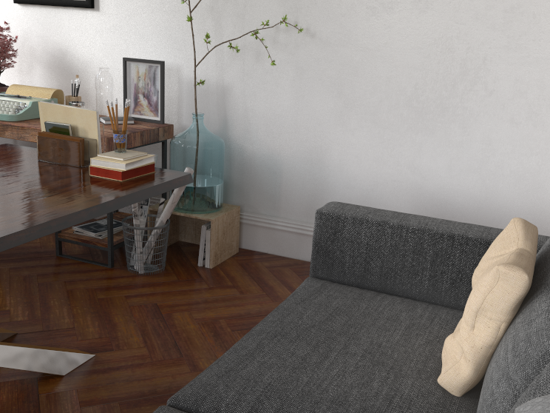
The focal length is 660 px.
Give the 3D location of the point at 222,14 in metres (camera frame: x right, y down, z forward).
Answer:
(-0.30, -1.12, 3.90)

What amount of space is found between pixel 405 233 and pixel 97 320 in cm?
149

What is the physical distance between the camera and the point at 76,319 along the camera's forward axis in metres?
3.07

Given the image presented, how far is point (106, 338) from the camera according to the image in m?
2.90

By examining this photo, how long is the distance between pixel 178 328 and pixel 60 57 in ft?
7.61

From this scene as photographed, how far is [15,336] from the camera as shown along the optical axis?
9.45ft

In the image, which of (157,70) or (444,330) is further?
(157,70)

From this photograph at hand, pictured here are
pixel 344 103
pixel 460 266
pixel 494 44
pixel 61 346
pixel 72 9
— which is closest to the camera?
pixel 460 266

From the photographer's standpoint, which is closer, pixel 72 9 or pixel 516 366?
pixel 516 366

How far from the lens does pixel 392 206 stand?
3.73m

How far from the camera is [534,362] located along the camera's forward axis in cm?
140

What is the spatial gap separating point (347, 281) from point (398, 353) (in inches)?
26.6

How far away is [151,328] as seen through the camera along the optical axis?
301cm

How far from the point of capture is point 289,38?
3760 mm

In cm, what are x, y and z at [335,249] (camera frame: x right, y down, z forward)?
(25, 18, 271)

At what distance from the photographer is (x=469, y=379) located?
1.82 metres

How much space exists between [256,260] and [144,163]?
1434 millimetres

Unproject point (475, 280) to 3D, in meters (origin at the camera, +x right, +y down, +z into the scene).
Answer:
(0.64, 0.24, 2.07)

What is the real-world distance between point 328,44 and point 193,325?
172 cm

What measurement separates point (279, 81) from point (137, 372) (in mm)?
1933

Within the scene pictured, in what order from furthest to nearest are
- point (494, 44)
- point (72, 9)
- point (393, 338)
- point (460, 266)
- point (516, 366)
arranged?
1. point (72, 9)
2. point (494, 44)
3. point (460, 266)
4. point (393, 338)
5. point (516, 366)

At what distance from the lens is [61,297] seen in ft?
10.8

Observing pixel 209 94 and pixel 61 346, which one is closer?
pixel 61 346
